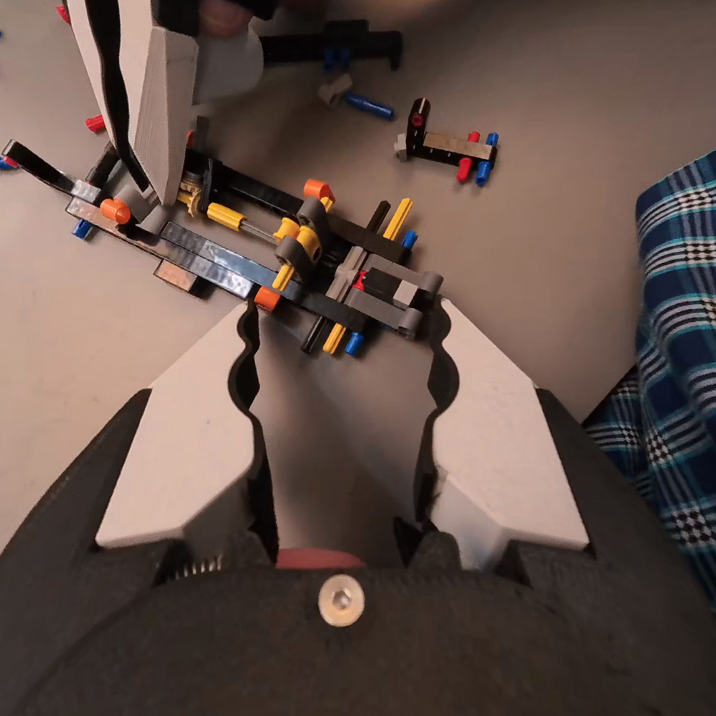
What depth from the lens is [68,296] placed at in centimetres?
16.2

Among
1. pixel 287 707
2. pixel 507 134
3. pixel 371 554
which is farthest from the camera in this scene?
pixel 507 134

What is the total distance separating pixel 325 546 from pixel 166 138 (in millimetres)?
163

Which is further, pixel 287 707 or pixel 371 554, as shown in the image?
pixel 371 554

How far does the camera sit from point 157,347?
156mm

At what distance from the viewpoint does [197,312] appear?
15.8 centimetres

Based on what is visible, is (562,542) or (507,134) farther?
(507,134)

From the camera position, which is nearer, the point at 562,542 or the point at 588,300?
the point at 562,542

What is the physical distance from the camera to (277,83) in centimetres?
18.0

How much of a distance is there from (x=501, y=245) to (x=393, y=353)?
0.066m

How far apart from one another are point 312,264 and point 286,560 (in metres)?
0.111

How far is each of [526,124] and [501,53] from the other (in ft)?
0.138

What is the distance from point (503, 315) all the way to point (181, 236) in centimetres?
14.1

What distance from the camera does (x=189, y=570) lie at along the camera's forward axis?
0.215 feet

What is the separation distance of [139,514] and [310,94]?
0.639 ft

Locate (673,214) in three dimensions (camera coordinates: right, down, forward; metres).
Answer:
(0.092, -0.043, 0.112)

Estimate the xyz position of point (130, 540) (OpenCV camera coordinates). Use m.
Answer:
(-0.037, 0.029, 0.060)

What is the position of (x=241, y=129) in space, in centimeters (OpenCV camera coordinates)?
(-5.7, -11.2, 17.5)

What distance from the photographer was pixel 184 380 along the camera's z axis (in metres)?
0.091

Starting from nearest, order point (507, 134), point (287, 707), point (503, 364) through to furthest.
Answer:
point (287, 707), point (503, 364), point (507, 134)

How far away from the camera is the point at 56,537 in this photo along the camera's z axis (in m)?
0.060

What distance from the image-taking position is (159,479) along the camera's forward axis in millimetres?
69

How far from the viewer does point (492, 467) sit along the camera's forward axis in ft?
0.240
